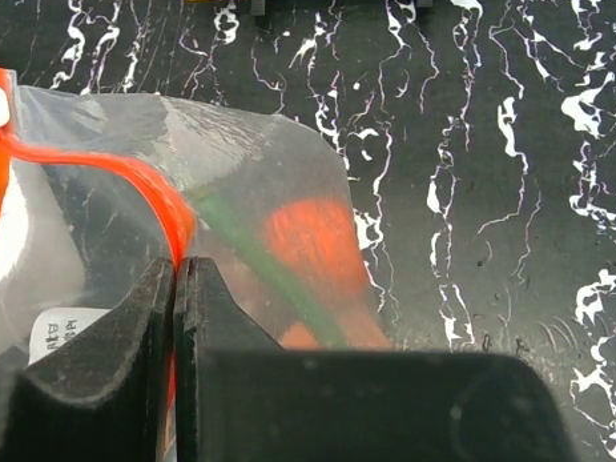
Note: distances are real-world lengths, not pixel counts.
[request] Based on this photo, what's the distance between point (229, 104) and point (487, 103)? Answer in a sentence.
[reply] The direct distance between point (229, 104) and point (487, 103) works out to 21.7 cm.
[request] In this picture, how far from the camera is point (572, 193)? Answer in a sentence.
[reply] Point (572, 193) appears at a camera distance of 45.6 cm.
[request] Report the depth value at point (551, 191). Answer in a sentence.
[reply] Measured from the camera, point (551, 191) is 45.9 cm away.
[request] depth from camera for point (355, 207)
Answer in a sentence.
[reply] The estimated depth of point (355, 207) from the camera is 47.3 cm.
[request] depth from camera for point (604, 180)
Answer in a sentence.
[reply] From the viewpoint of this photo, point (604, 180) is 45.7 cm away.
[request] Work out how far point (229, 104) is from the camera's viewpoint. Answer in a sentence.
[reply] Along the camera's viewing axis, point (229, 104) is 52.1 cm out.
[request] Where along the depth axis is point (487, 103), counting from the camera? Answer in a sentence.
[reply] The distance from the camera to point (487, 103) is 48.9 cm.
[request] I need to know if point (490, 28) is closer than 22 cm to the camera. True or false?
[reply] false
